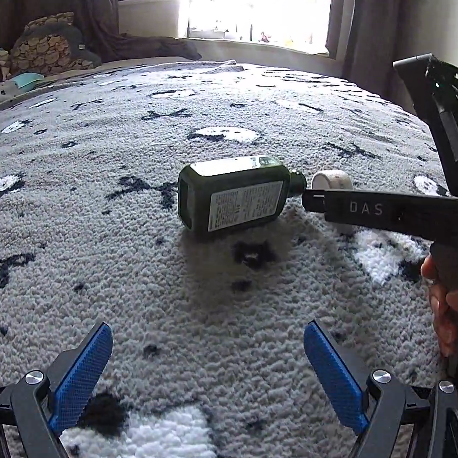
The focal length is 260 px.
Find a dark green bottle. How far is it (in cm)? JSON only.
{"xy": [224, 196], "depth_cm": 15.8}
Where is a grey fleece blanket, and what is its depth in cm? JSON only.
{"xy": [28, 220], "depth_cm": 19.7}
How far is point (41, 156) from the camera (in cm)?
28.8
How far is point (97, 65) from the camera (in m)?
1.025
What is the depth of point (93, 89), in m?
0.555
